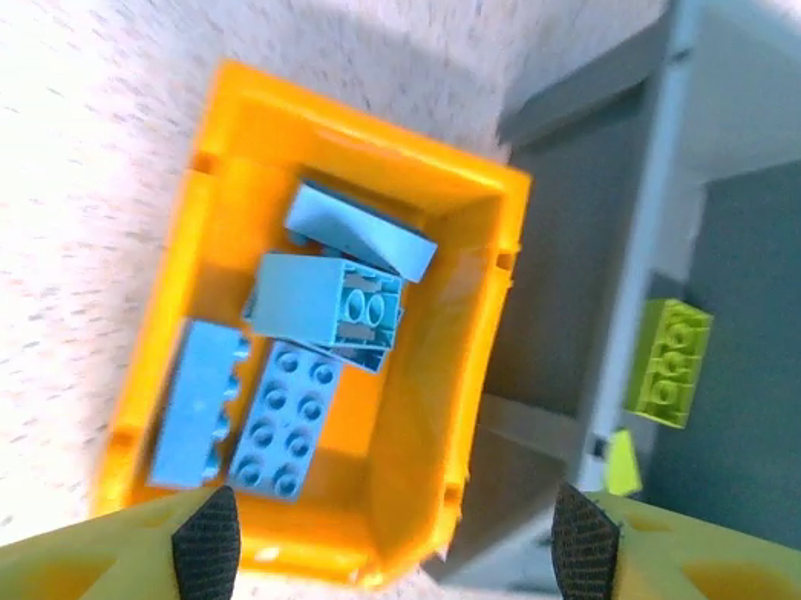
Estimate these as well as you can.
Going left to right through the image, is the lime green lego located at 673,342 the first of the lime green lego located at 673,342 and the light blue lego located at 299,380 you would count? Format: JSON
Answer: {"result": "no"}
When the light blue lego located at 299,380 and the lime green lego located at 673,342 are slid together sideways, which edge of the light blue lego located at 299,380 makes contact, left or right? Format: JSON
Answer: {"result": "right"}
